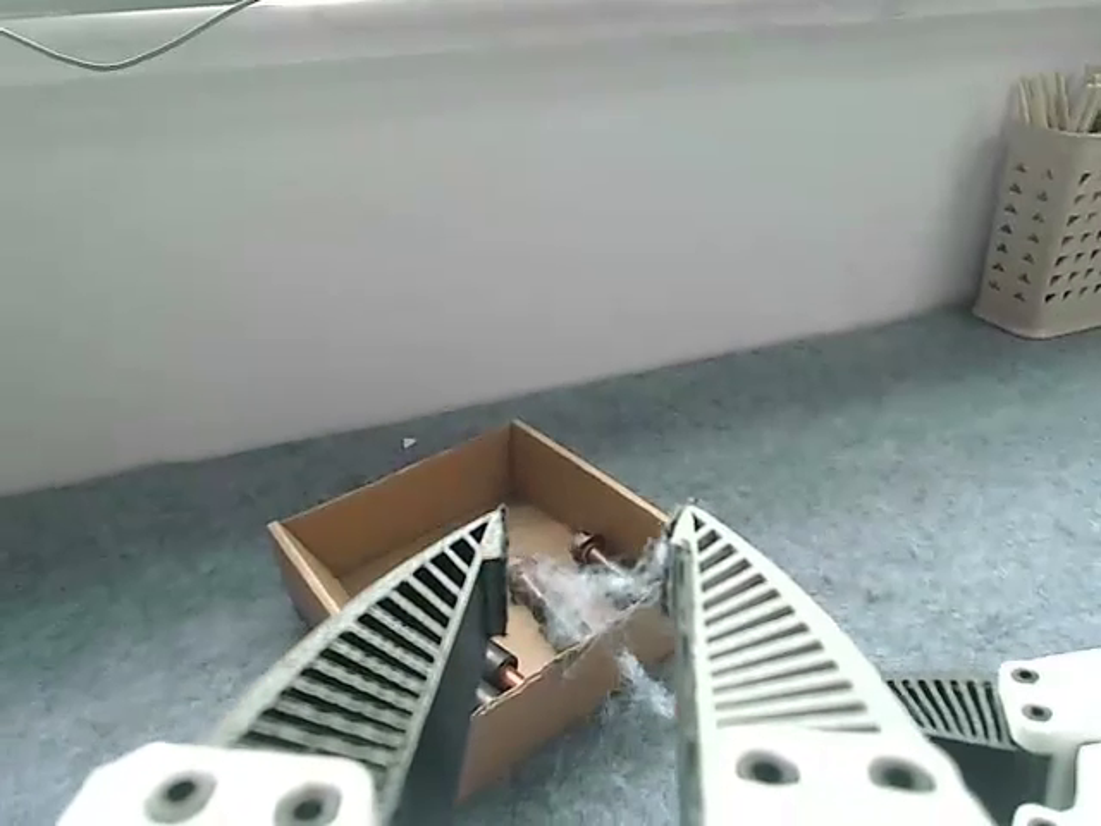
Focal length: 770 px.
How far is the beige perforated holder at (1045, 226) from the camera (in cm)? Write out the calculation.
Real size ≈ 15.8 cm
Edge pixels: (1033, 338), (1065, 133)
Size in pixels = √((1065 - 1033)² + (338 - 133)²) = 207 px
Depth = focal length × real size / size in pixels = 770 × 15.8 / 207 = 58.8 cm
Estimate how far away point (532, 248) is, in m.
0.530
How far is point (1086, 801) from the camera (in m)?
0.127
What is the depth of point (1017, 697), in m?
0.160
